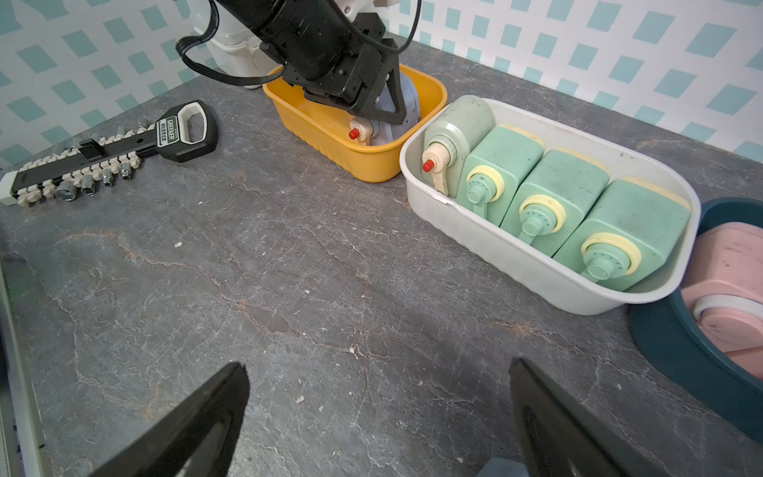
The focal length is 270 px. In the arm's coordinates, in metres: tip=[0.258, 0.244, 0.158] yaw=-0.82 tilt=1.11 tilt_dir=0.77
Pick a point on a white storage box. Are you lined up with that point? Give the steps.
White storage box: pixel (573, 293)
Spot straight below the gripper: (386, 419)
Error right in the picture ~ 0.153 m
Error up in the picture ~ 0.076 m
Picture right, in the arm's axes = (cos(yaw), sin(yaw)) = (cos(-0.82), sin(-0.82)) = (0.682, -0.731)
Picture up, in the arm's axes = (-sin(yaw), cos(yaw)) = (0.731, 0.682)
Move = error right * picture right + error up * picture up = 0.153 * (0.682, -0.731) + 0.076 * (0.731, 0.682) = (0.160, -0.060) m
New position = tip + move = (0.258, 0.244) + (0.160, -0.060) = (0.418, 0.184) m
Distance to move = sqrt(0.160**2 + (-0.060)**2) = 0.171 m
Lined up (within 0.02 m)? 0.171 >= 0.02, so no
